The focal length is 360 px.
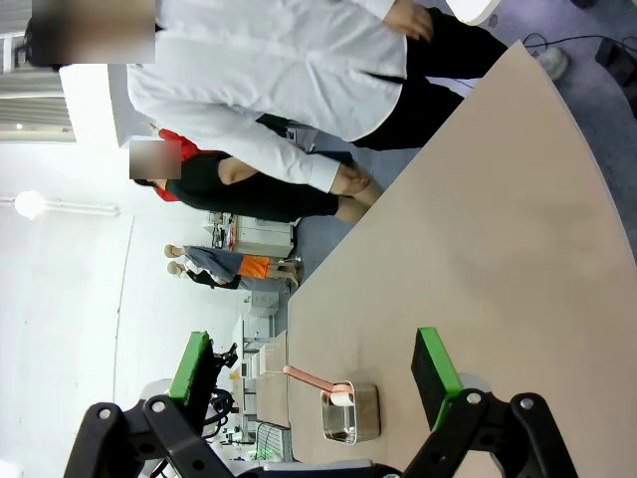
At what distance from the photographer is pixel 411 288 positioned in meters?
0.593

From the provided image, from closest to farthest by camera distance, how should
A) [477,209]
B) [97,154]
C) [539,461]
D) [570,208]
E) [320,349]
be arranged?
[539,461] < [570,208] < [477,209] < [320,349] < [97,154]

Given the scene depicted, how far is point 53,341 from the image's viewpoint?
384.2 cm

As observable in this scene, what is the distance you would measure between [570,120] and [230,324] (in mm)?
5221

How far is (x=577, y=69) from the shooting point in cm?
98.2

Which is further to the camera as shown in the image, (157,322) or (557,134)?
(157,322)

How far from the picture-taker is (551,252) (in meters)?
0.333

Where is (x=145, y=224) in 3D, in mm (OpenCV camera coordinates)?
(-2581, -286, 4909)

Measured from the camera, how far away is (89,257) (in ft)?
14.431

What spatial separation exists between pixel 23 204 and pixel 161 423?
5514 mm

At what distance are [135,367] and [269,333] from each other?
2058mm

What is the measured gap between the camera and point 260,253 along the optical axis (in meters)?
4.759

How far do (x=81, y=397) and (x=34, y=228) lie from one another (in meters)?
2.510

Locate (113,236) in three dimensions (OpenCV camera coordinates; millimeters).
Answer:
(-2990, -107, 4643)

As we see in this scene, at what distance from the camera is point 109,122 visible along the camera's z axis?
323.1 cm

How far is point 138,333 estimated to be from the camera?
14.639 feet

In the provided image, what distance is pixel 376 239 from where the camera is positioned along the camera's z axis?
0.733 m

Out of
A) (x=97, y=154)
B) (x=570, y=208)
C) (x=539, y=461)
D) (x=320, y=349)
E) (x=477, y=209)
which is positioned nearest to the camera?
(x=539, y=461)

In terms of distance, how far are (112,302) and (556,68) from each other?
17.270ft

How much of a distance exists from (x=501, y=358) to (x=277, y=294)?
5.255 meters

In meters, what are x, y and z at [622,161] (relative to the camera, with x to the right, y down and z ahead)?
(0.964, -0.262, 0.839)

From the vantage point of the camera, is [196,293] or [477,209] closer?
[477,209]

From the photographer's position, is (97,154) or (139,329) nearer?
(97,154)
